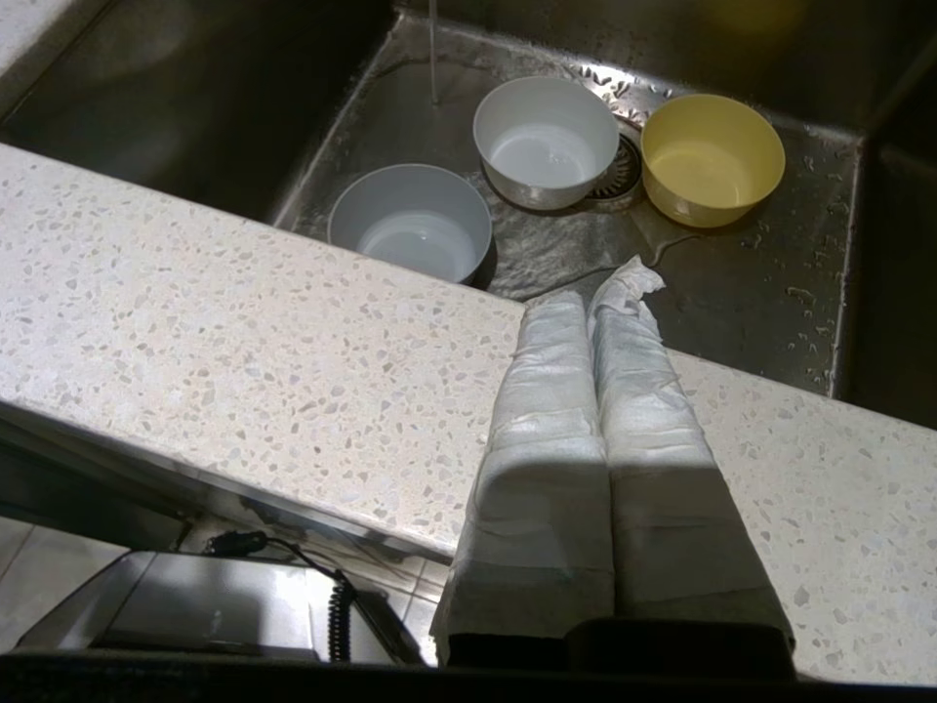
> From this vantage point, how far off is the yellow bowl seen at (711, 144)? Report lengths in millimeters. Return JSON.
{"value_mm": 555}
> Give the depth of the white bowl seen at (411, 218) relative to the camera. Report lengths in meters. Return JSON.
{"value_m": 0.520}
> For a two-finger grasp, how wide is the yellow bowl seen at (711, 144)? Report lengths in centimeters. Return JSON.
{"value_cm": 11.4}
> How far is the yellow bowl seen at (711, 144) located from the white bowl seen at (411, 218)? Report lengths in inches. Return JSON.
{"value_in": 10.7}
